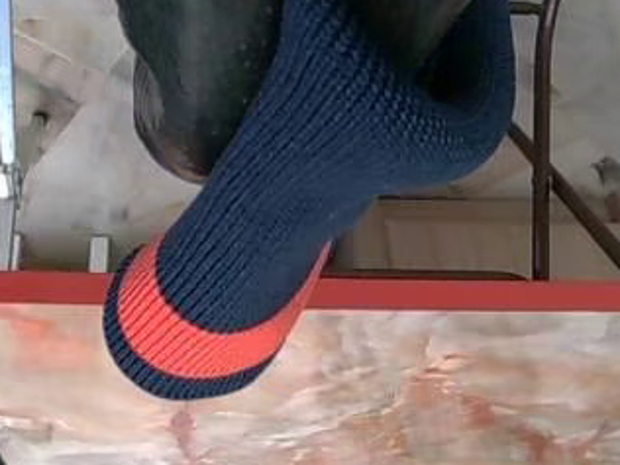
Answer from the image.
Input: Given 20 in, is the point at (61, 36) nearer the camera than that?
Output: Nope
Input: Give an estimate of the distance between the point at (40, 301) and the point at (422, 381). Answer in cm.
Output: The distance of the point at (40, 301) from the point at (422, 381) is about 22.1 cm.
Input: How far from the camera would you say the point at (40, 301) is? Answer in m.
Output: The z-distance from the camera to the point at (40, 301) is 0.334 m.
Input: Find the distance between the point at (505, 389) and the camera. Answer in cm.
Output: The point at (505, 389) sits 46.7 cm from the camera.
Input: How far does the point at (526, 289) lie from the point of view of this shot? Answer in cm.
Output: From the lens, the point at (526, 289) is about 39.5 cm away.
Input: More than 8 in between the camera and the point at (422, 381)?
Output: Yep
